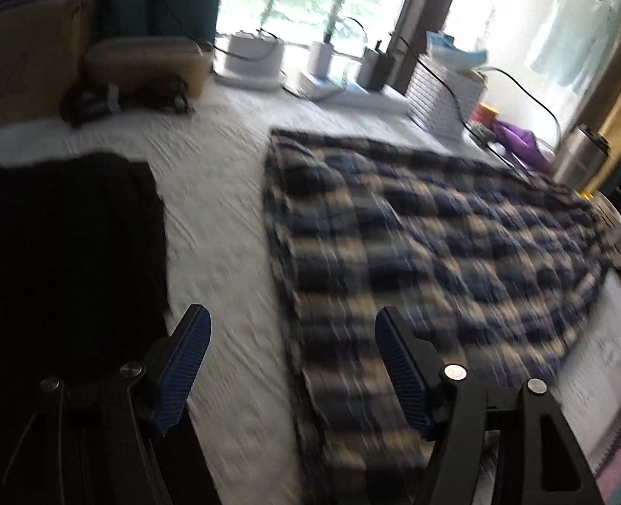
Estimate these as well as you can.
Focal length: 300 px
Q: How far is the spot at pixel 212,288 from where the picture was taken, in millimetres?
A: 166mm.
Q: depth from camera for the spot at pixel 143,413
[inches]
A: 2.4in.
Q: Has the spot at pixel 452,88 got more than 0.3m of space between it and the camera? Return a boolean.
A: True
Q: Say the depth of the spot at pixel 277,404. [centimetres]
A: 13.5cm.
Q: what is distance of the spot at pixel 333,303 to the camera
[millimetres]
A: 173mm.
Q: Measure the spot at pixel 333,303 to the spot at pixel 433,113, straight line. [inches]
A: 15.7in.
